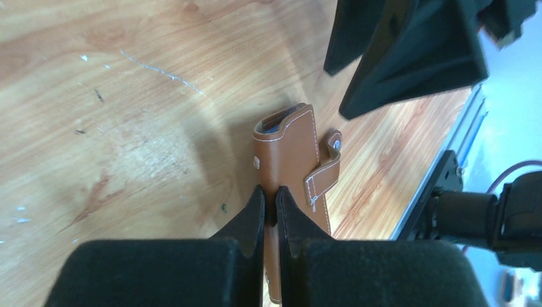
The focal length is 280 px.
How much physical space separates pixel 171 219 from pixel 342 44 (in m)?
0.15

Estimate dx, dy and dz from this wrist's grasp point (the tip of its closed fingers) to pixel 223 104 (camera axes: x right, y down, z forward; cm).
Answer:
(-3.1, -5.0, 1.9)

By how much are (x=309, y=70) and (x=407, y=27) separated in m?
0.11

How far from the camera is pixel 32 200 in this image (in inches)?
4.40

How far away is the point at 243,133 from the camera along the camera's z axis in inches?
6.95

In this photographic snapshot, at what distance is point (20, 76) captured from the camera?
0.361ft

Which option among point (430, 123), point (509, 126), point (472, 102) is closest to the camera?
point (430, 123)

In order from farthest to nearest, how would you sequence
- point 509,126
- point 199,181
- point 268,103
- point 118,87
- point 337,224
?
point 509,126 > point 337,224 > point 268,103 > point 199,181 > point 118,87

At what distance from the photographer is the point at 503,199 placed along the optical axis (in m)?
0.28

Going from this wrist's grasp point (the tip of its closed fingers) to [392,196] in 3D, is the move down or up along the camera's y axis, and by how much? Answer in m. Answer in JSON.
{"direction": "down", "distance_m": 0.024}

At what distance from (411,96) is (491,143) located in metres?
0.50

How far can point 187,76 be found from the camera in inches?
6.06

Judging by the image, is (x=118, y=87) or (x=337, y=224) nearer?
(x=118, y=87)

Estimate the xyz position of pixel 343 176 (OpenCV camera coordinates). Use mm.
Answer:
(59, 17, 240)

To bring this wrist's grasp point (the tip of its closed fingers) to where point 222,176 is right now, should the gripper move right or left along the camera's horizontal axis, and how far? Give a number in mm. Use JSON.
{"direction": "left", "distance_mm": 31}

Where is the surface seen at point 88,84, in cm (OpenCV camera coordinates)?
(-8.5, -3.3, 12.4)

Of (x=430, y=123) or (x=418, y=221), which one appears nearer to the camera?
(x=418, y=221)

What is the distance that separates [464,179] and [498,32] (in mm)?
369

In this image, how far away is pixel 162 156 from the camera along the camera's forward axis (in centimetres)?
14.5

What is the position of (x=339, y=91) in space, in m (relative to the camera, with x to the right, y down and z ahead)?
(0.055, -0.056, 0.238)

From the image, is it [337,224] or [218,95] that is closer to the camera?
[218,95]

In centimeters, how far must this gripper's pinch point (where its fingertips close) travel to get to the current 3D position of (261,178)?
1.8

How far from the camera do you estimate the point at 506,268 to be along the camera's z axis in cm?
57.7

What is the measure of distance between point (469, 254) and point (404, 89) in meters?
0.40

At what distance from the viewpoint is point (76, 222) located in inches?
4.76

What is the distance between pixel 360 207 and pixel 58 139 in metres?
0.23

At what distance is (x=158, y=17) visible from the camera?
0.474ft
